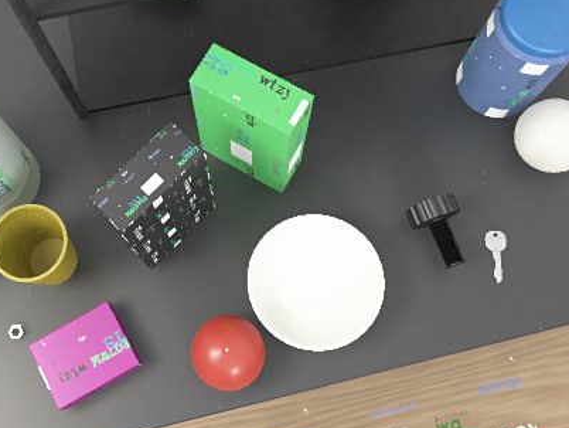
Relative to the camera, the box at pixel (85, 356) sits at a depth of 0.709 m.
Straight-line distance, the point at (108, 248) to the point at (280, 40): 0.285 m.
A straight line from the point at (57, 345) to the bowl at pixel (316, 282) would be 0.254 m long.
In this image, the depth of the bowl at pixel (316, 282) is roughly 0.760 m.
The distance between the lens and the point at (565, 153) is 0.742 m.
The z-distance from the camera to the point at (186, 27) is 0.813 m.
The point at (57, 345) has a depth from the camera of 0.710 m.
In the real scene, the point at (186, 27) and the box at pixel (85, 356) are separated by 0.359 m, point to point.
